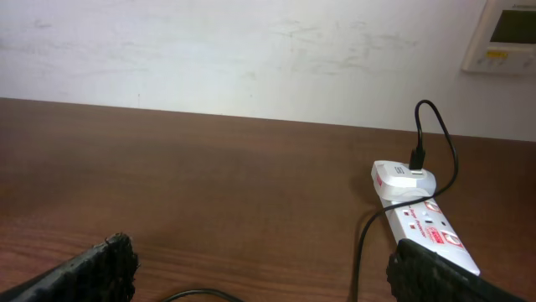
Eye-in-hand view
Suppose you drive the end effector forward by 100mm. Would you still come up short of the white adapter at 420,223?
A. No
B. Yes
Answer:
B
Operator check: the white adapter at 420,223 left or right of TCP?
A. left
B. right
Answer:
B
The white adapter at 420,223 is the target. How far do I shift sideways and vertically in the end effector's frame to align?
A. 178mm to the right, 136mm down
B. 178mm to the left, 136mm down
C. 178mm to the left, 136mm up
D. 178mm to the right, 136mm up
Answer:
A
